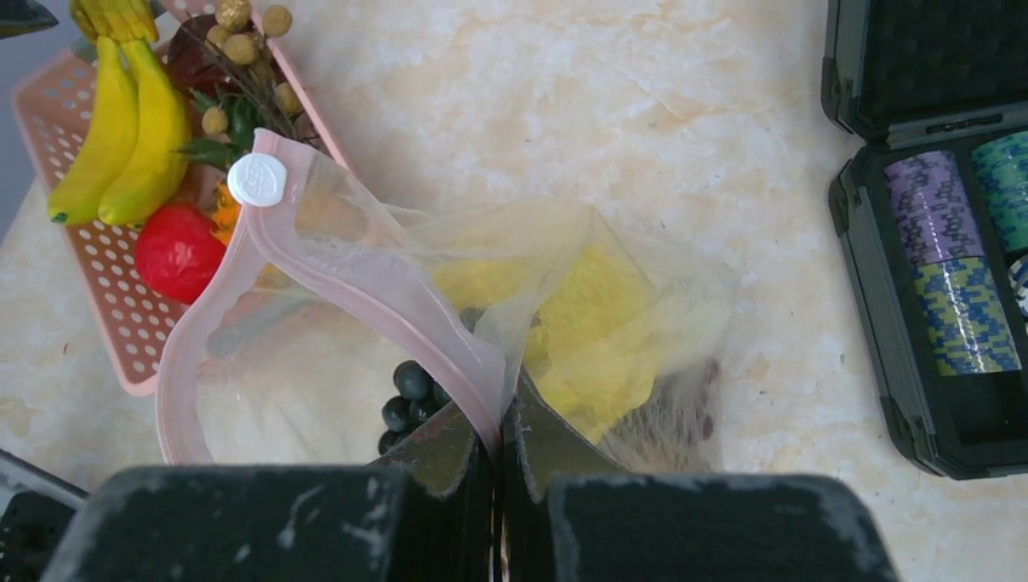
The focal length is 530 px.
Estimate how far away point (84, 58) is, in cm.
42.3
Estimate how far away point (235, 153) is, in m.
0.384
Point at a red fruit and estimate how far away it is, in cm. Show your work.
Position in the image: (178, 251)
Edge pixels: (153, 289), (203, 214)
Size in pixels = √((203 - 153)² + (289 - 214)²) = 90 px
True size ≈ 6.6 cm
Distance from the camera = focal length × true size / size in pixels = 530 × 6.6 / 90 = 38.9 cm
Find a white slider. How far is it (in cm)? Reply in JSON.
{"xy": [257, 180], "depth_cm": 14.8}
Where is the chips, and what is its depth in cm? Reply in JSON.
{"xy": [940, 255], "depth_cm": 30.7}
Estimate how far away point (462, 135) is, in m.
0.442
